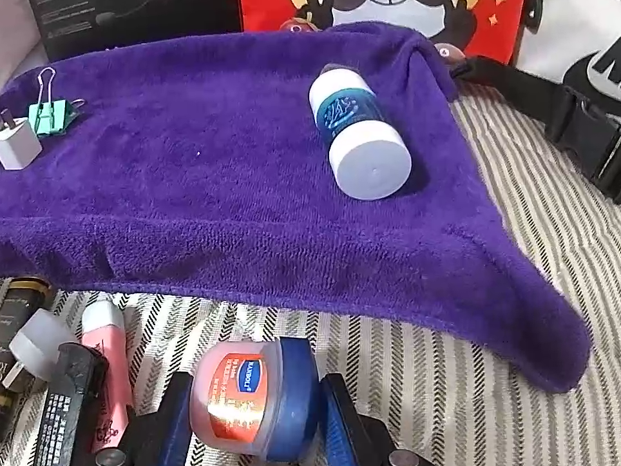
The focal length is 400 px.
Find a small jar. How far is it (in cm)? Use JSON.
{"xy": [254, 401], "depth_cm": 10.0}
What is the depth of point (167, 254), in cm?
13.7
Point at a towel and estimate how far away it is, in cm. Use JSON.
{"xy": [190, 177], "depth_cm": 20.0}
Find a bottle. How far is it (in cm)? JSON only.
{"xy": [369, 157], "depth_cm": 15.8}
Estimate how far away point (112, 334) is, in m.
0.139
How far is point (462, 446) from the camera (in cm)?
11.1
